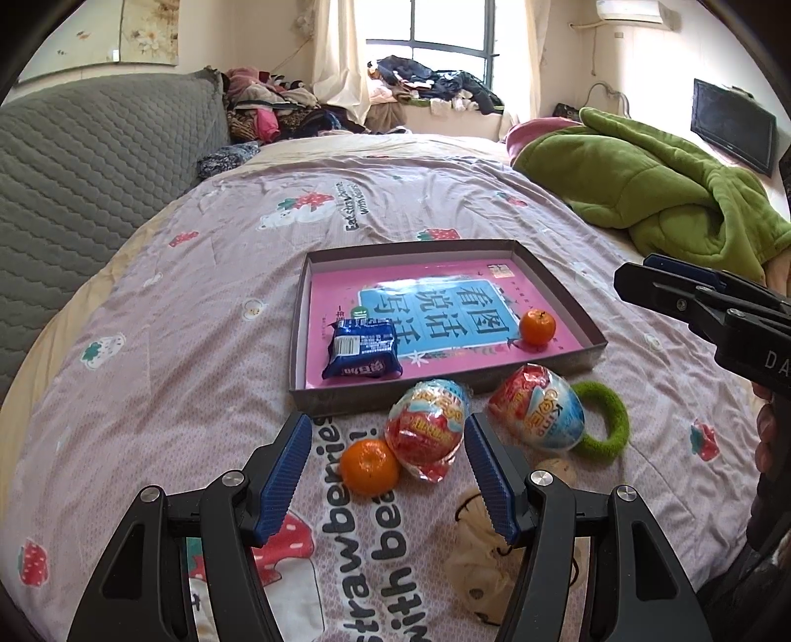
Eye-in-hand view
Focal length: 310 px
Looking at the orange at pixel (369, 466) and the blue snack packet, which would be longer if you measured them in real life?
blue snack packet
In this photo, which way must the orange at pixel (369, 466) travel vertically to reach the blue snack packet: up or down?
up
